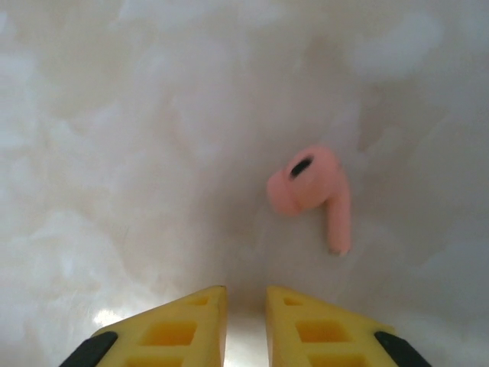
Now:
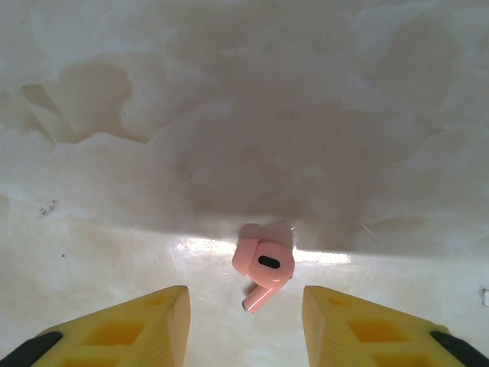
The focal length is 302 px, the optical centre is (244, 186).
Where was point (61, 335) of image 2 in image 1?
on the gripper
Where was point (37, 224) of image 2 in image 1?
out of view
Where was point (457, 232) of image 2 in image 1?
out of view
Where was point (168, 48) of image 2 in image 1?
out of view
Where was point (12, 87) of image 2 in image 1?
out of view
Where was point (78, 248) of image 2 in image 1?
out of view
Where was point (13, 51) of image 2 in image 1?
out of view
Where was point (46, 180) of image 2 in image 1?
out of view
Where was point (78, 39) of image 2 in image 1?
out of view
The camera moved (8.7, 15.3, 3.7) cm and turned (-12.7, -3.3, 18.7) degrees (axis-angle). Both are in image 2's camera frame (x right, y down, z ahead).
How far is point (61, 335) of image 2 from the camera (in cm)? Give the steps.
Same point in image 1: it moves with the camera, so can't triangulate
Depth: about 6.3 cm
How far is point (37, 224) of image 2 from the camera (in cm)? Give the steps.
Same point in image 1: out of view, so can't triangulate
Depth: about 11.9 cm
